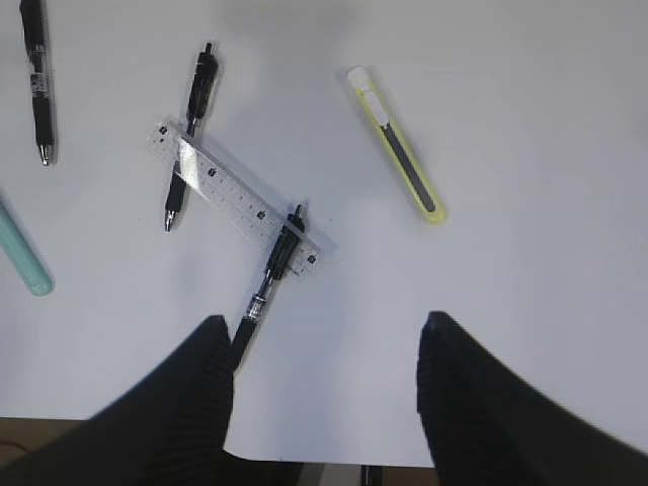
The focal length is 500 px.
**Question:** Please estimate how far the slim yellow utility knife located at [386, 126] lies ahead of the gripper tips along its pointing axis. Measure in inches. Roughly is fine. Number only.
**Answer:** 10

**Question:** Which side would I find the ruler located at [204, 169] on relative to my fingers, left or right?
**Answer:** left

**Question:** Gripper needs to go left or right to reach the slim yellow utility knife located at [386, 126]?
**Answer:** right

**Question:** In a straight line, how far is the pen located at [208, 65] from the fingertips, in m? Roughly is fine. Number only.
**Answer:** 0.31

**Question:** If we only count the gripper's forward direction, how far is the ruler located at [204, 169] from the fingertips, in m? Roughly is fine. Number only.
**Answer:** 0.26

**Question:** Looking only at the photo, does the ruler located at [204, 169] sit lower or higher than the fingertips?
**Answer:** higher

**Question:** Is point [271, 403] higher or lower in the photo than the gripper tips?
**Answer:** lower

